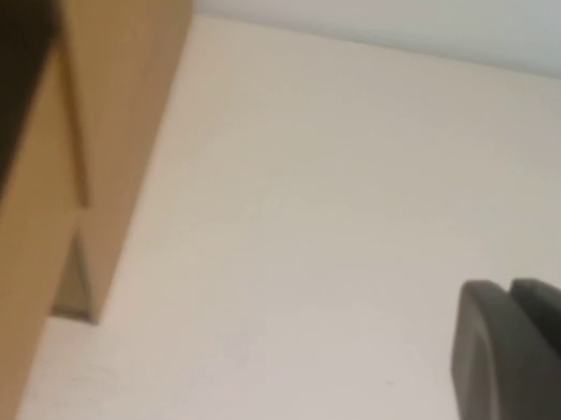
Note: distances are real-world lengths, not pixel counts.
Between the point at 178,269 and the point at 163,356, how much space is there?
7.2cm

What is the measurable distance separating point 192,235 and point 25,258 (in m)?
0.24

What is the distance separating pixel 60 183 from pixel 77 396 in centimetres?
18.5

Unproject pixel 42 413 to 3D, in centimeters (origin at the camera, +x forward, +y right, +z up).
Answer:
(42.5, -15.6, -13.4)

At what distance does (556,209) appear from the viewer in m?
0.59

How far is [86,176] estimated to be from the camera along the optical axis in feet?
1.13

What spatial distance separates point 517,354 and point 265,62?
60.1 centimetres

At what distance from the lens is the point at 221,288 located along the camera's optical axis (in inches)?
19.61

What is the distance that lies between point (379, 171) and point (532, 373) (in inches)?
20.34

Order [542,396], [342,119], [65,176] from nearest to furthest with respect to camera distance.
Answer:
1. [542,396]
2. [65,176]
3. [342,119]

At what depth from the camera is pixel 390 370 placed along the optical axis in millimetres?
477

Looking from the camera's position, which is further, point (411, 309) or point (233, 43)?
point (233, 43)

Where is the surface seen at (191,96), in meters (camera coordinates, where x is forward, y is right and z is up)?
(0.618, -0.085, 0.109)

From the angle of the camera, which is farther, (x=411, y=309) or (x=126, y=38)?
(x=411, y=309)

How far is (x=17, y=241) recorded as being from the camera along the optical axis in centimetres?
27.6

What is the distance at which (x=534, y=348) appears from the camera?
3.51 inches

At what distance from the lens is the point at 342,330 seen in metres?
0.49

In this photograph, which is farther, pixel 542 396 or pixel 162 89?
pixel 162 89

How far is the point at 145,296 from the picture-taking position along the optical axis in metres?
0.49

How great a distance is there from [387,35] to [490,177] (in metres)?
0.19

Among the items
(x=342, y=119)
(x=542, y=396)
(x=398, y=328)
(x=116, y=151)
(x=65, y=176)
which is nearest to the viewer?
(x=542, y=396)

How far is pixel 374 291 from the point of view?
0.52 metres

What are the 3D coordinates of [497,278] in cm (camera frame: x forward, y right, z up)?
(54.0, 17.7, -5.6)
